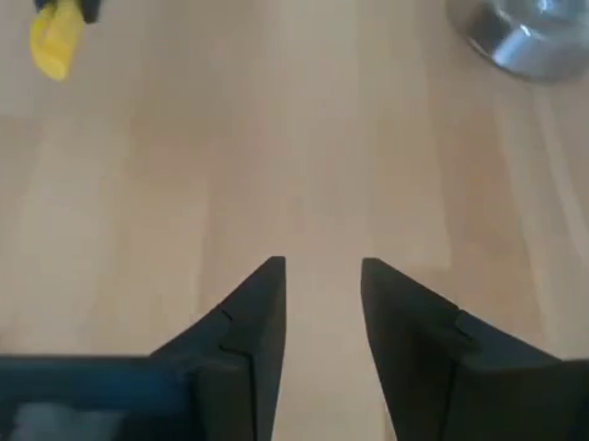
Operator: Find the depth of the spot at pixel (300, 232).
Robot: The camera's distance to the spot at pixel (300, 232) comes out to 0.212 m.
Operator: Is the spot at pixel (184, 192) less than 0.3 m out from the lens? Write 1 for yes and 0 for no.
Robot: 1
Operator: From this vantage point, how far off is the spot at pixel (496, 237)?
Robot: The camera sees the spot at pixel (496, 237) at a depth of 0.231 m.
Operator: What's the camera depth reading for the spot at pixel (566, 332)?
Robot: The spot at pixel (566, 332) appears at a camera distance of 0.214 m.
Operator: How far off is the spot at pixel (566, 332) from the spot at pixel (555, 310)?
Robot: The distance from the spot at pixel (555, 310) to the spot at pixel (566, 332) is 0.012 m.
